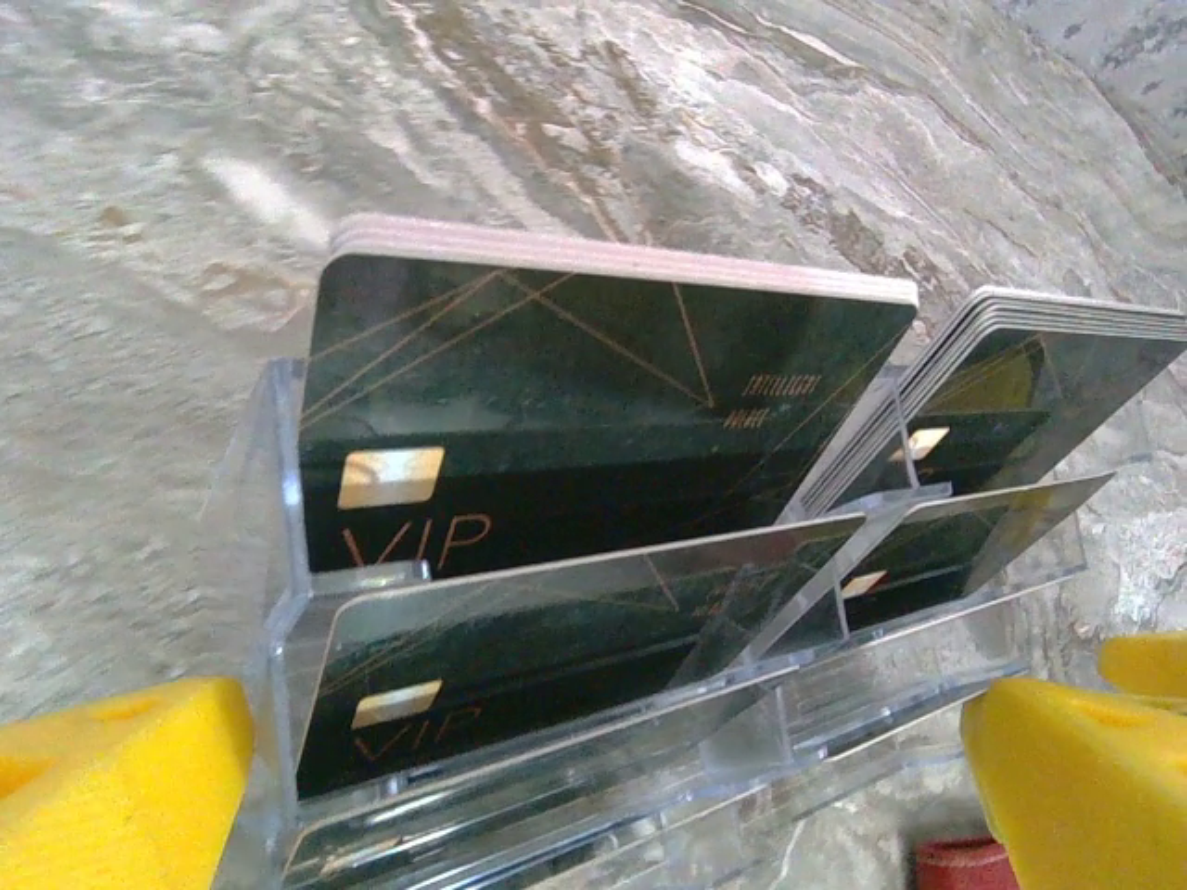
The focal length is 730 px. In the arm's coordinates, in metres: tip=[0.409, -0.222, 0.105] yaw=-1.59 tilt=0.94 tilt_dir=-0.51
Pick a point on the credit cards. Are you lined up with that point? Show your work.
Credit cards: pixel (594, 399)
Going straight down, the gripper lands at: (498, 717)
Error right in the picture ~ -0.009 m (measured in the arm's xy plane; from this camera angle, the point appears right of the landing spot)
Error up in the picture ~ 0.039 m
Picture right, in the arm's axes = (cos(yaw), sin(yaw)) = (cos(-1.59), sin(-1.59)) = (-0.019, -1.000)
Picture up, in the arm's axes = (-sin(yaw), cos(yaw)) = (1.000, -0.019)
Move = error right * picture right + error up * picture up = -0.009 * (-0.019, -1.000) + 0.039 * (1.000, -0.019) = (0.039, 0.008) m
Goal = tip + move = (0.409, -0.222) + (0.039, 0.008) = (0.448, -0.214) m
Distance to move = sqrt(0.039**2 + 0.008**2) = 0.040 m
Lined up (within 0.02 m)? 0.040 >= 0.02, so no
